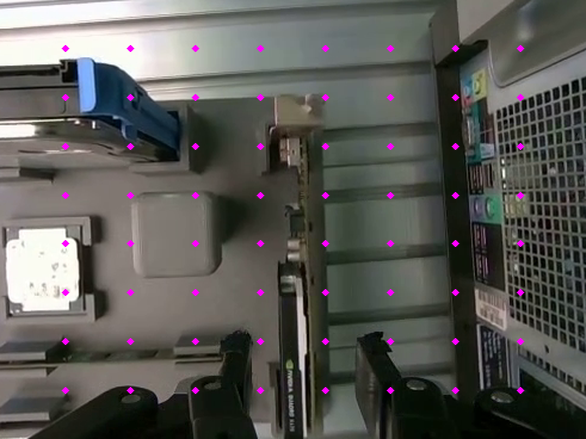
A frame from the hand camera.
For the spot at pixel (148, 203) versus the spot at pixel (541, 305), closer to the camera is the spot at pixel (148, 203).
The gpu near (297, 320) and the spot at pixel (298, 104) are 4.1 in apart.
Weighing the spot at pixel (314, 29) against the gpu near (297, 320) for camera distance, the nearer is the gpu near (297, 320).
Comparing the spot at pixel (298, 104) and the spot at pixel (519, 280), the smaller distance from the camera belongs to the spot at pixel (298, 104).
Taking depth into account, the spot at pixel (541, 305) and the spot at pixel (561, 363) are 1.0 in apart.
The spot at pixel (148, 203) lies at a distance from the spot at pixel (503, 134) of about 7.2 in.
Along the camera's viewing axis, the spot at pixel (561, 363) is 8.3 in out.
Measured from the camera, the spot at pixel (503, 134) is 9.6 in away.
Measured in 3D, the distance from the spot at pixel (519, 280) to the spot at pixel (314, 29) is 7.6 in.
